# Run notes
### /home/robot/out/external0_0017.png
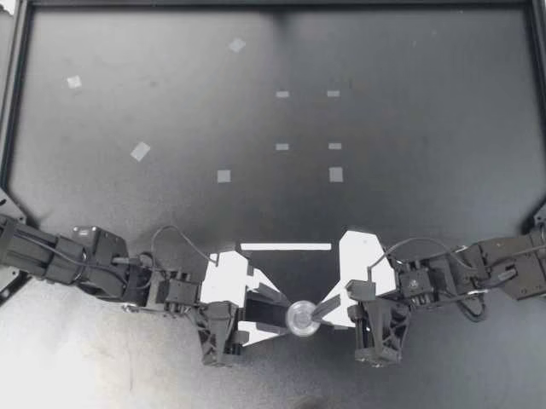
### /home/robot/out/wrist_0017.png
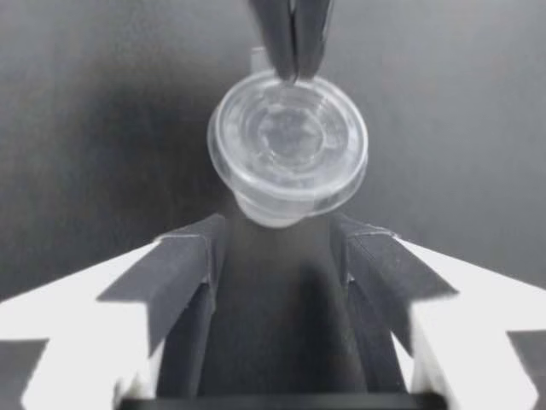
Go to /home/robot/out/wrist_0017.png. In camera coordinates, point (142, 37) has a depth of 197 mm.
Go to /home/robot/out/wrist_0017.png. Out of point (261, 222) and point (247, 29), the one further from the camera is point (247, 29).
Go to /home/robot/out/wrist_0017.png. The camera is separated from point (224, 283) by 164 mm.
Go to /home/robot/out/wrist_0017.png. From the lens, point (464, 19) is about 231 mm away.
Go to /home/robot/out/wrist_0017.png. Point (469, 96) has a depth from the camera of 212 mm.
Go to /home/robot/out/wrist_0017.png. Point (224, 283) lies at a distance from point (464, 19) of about 154 mm.
